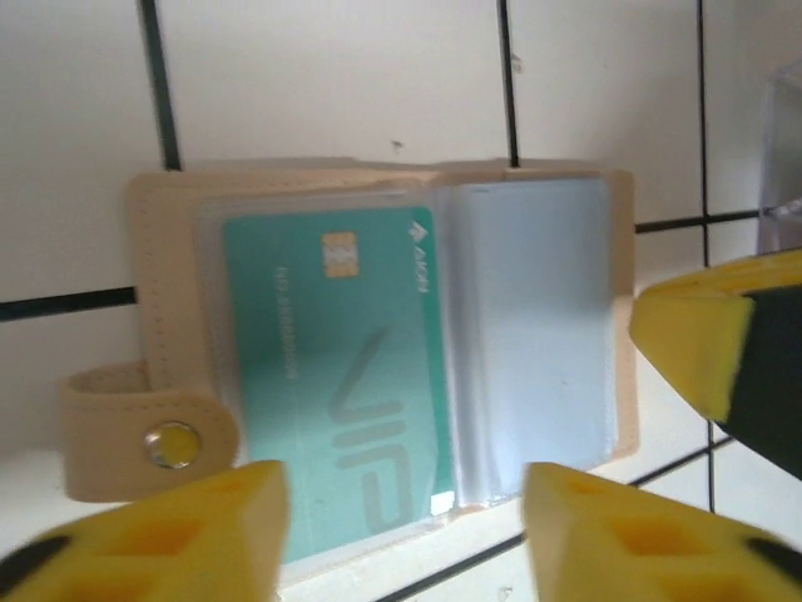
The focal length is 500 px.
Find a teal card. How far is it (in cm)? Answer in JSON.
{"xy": [340, 378], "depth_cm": 12.7}
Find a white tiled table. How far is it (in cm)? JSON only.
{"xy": [327, 75], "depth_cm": 12.7}
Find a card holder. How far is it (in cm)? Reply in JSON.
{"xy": [161, 315], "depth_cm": 11.2}
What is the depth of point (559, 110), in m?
0.163
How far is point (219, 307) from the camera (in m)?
0.115
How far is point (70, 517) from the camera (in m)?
0.108
